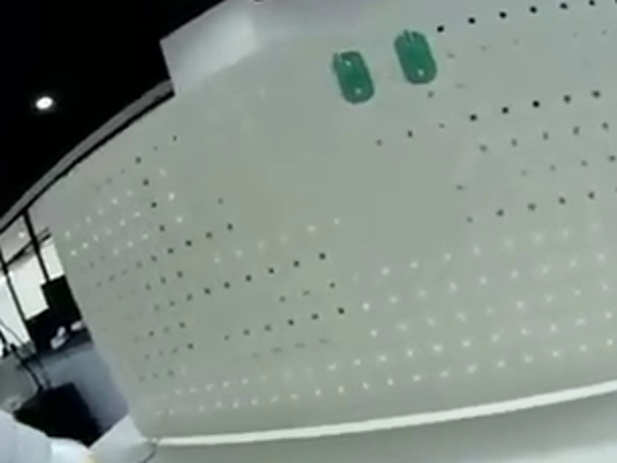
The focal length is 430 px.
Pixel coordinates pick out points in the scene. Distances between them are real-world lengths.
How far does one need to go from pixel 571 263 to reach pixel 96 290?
50.9 centimetres

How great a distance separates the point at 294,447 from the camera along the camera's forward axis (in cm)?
39.9

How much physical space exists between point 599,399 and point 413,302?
0.635 ft

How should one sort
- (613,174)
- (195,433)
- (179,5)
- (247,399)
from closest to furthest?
(613,174), (247,399), (195,433), (179,5)

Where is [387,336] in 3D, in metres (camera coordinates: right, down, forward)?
(0.070, 0.092, 0.364)

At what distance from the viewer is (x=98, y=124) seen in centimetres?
396.8

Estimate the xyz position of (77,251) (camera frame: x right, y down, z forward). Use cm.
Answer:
(-28.7, 1.0, 48.1)

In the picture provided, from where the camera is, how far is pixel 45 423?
6.865ft

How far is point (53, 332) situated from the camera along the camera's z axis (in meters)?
2.495

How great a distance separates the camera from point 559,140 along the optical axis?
0.937 feet

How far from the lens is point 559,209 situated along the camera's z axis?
0.965ft

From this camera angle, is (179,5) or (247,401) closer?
(247,401)

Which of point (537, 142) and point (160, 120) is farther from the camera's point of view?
point (160, 120)

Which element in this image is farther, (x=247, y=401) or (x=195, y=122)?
(x=247, y=401)

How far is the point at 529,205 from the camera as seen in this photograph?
12.03 inches

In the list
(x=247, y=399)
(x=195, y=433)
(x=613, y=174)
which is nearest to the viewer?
(x=613, y=174)

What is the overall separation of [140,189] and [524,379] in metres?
0.418

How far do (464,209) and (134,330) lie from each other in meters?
0.386

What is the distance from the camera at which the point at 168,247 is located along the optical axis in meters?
0.428

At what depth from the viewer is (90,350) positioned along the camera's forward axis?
2.098 meters

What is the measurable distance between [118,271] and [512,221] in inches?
16.19

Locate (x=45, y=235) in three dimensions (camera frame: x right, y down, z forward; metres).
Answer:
(-3.235, -0.146, 4.603)

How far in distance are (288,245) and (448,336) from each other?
161 millimetres
